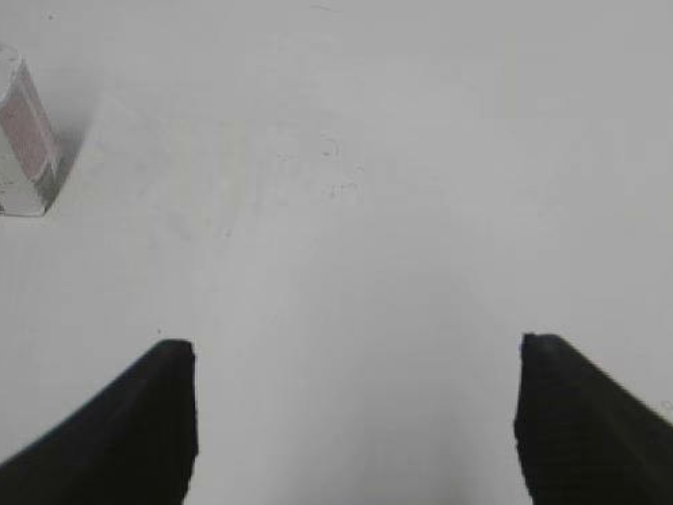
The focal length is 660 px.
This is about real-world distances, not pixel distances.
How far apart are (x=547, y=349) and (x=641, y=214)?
0.39 m

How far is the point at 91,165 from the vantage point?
46.4 cm

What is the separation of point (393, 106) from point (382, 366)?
0.727 ft

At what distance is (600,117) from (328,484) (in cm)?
35.1

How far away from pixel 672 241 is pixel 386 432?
239 mm

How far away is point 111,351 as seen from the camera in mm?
380

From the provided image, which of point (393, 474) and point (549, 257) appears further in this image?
point (549, 257)

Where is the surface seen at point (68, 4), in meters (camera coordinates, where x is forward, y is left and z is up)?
(0.568, 0.223, 0.207)

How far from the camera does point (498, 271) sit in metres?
0.42

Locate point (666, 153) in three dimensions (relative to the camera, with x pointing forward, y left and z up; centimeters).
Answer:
(48.9, -24.7, 7.4)

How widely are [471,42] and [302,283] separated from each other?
0.928 feet

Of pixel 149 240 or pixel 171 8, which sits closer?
pixel 149 240

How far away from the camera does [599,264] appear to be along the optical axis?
42.6cm

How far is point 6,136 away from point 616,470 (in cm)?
38.5

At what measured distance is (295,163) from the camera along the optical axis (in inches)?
18.53

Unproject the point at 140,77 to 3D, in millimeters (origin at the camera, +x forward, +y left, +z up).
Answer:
(519, 150, 134)

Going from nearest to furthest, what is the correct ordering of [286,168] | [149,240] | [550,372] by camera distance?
[550,372]
[149,240]
[286,168]

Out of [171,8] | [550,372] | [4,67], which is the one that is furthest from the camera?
[171,8]

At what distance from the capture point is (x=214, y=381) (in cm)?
37.1

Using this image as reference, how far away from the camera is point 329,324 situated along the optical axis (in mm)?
394

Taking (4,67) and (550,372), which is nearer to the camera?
(550,372)

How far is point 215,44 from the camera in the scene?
21.50 inches

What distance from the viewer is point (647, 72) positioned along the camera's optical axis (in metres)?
0.55
